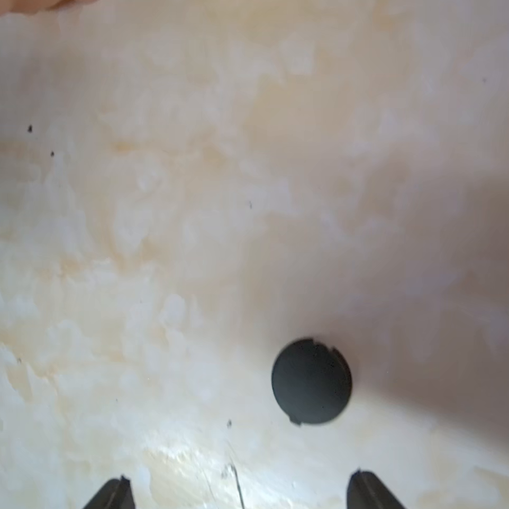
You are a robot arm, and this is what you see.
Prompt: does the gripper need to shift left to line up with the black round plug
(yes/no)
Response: No.

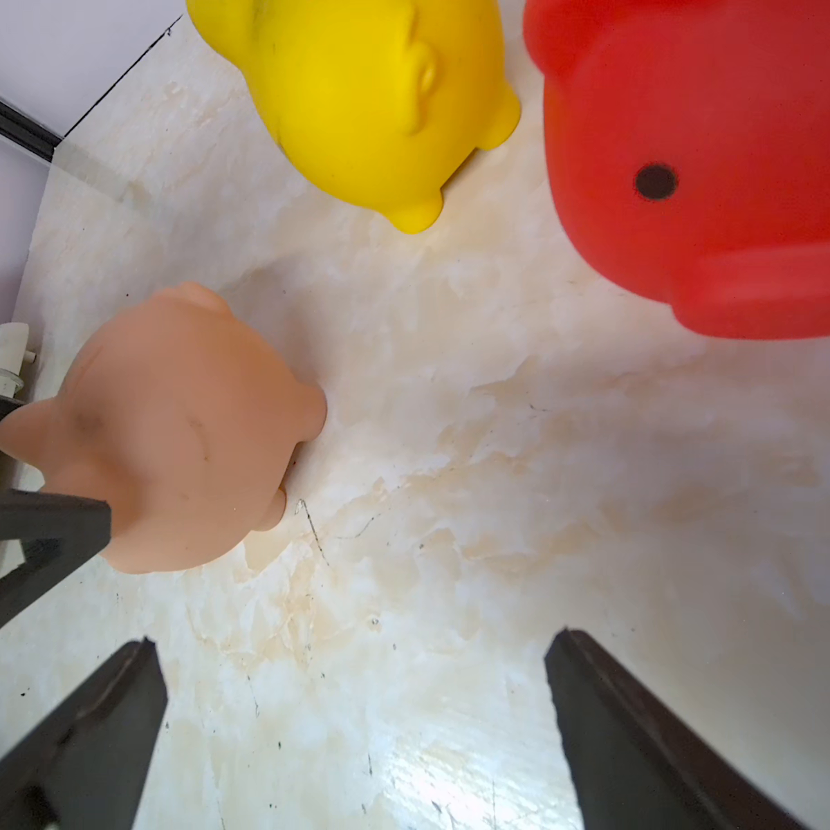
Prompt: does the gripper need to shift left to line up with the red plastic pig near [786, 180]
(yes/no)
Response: No.

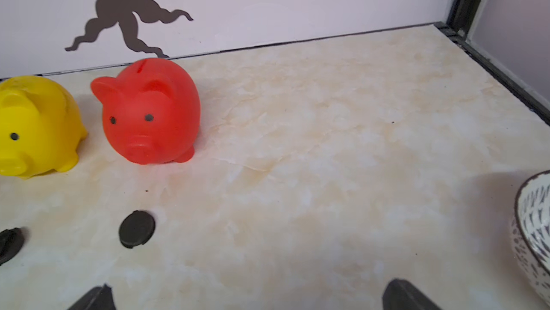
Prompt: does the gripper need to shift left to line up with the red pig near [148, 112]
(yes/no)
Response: Yes.

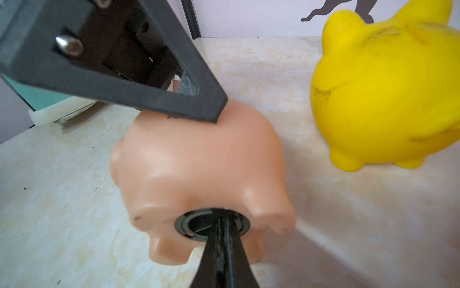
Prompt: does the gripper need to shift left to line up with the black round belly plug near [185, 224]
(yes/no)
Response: Yes.

